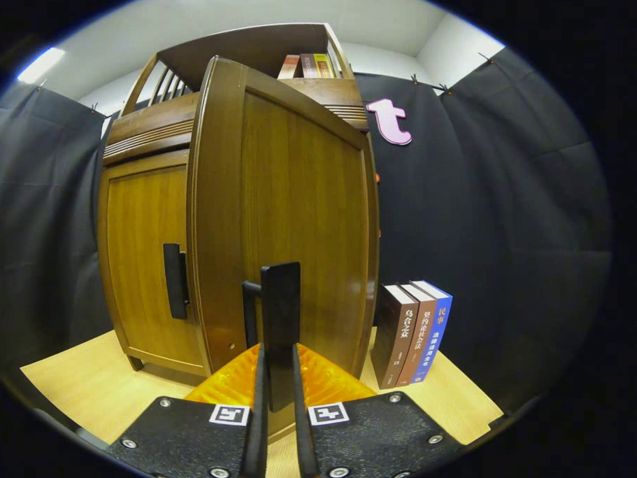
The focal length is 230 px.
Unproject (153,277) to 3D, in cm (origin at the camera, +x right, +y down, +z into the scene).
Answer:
(-30.1, 8.3, 32.6)

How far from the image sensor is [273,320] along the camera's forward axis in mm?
123

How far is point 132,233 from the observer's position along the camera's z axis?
12.42 inches

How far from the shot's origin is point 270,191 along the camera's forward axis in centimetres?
17.3

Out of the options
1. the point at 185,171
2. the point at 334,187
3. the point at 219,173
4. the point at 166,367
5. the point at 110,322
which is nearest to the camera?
the point at 219,173

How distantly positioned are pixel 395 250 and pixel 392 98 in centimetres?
84.8

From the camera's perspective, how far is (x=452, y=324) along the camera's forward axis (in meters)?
0.866

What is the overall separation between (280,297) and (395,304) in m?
0.402

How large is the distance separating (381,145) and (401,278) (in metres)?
0.643

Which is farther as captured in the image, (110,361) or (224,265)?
(110,361)

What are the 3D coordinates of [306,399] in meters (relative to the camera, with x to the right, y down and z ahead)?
(0.000, 0.077, 0.072)

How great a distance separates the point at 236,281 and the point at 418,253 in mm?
890

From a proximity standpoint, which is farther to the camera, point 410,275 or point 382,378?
point 410,275

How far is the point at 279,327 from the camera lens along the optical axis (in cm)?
12.7

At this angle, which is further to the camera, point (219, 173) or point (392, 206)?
point (392, 206)

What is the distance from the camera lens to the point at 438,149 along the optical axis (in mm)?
872

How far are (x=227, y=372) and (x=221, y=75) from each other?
233 millimetres

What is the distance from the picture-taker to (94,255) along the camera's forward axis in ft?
2.138

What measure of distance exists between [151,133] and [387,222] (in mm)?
853

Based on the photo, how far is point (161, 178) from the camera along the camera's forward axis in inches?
12.36

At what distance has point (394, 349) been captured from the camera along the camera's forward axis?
1.377 ft

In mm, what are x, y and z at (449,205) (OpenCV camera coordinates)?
(600, -167, 873)

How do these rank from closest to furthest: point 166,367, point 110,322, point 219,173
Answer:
point 219,173
point 166,367
point 110,322
